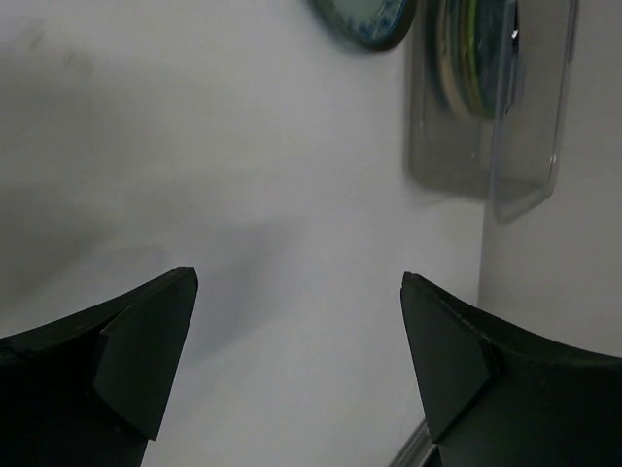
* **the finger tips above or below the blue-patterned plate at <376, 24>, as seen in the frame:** below
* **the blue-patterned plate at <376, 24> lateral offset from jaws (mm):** right 52
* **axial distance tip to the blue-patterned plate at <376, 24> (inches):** 8.4
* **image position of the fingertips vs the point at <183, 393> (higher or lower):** higher
